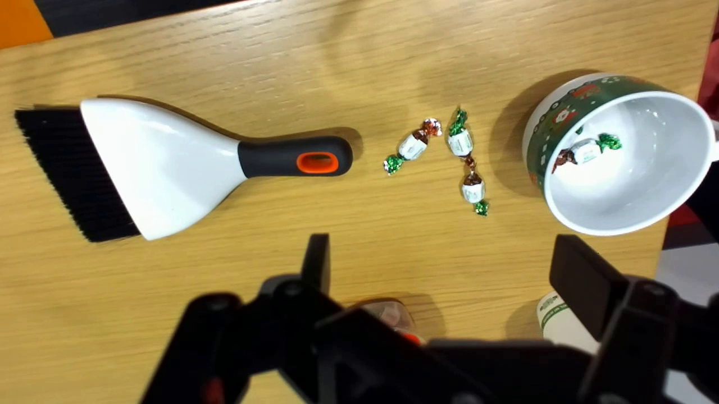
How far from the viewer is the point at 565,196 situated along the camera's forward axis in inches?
14.57

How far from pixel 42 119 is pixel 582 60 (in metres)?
0.47

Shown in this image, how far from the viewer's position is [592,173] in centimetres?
38.4

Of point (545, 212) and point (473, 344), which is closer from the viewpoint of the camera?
point (473, 344)

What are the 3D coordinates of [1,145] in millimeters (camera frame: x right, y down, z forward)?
(-342, -55, 390)

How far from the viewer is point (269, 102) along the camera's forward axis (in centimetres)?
36.7

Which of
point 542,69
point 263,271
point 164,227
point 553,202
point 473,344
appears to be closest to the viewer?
point 473,344

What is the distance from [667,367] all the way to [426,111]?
31.0 centimetres

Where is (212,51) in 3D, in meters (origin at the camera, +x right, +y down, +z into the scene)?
(-0.126, -0.127, 0.344)

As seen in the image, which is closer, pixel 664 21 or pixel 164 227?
pixel 664 21

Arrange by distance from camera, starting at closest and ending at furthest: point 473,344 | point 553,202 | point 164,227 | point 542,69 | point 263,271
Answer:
point 473,344, point 553,202, point 542,69, point 164,227, point 263,271

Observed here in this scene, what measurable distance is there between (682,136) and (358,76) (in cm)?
25.9

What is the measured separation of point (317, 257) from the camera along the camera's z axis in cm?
13.5

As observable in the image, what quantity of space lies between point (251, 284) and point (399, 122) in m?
0.26

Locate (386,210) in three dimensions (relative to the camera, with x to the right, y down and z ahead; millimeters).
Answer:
(25, 7, 424)

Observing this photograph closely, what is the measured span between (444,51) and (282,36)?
0.437 feet

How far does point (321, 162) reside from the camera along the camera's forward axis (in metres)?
0.36

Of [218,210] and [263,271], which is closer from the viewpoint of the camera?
[218,210]

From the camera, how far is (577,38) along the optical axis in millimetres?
335

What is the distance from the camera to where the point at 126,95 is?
0.36m

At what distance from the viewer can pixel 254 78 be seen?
0.35 m

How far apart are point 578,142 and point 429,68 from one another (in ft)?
0.50

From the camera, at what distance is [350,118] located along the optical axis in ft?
1.22
